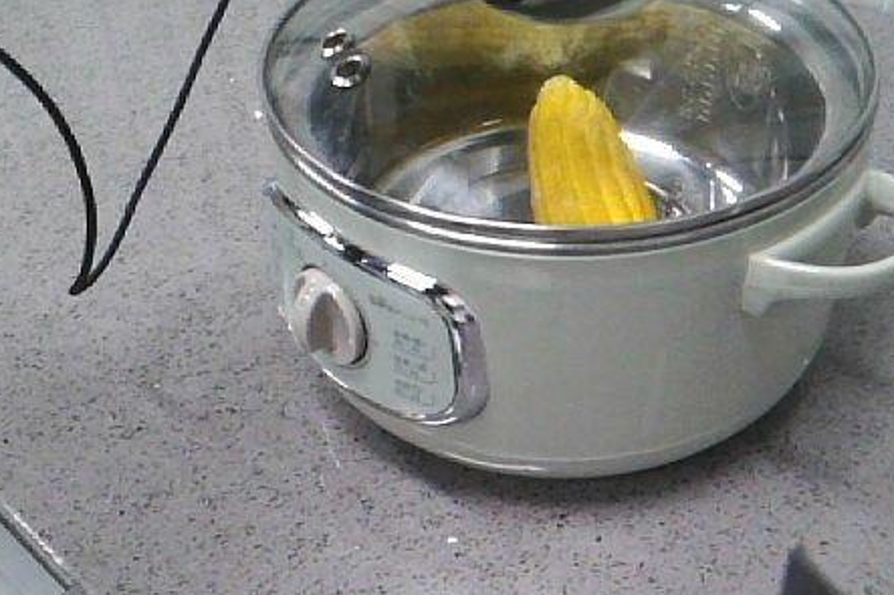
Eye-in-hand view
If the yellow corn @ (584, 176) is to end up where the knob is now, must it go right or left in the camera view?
Left.
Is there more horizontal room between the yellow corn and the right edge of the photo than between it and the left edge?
No.
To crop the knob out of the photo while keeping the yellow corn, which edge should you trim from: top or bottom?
Bottom.
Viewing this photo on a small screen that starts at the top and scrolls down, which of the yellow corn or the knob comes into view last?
The knob.
